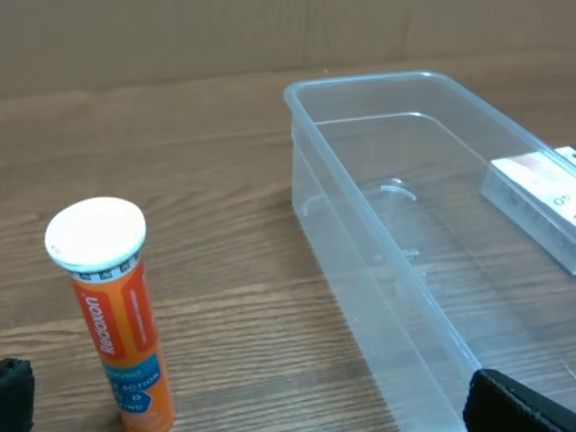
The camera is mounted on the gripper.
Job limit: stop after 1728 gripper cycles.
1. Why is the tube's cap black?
The tube's cap is white, not black.
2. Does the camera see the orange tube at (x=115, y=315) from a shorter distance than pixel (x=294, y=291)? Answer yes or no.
Yes
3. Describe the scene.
An orange tube with a white cap stands upright on a brown wood-grain surface. To its right is a clear, open plastic container, with a white labelled item at the right edge of the view. Dark gripper tips show at the lower corners.
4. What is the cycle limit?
1728 gripper cycles
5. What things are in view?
A capped orange tube, a clear plastic container, a white labelled item and dark gripper tips on a wood-grain surface.
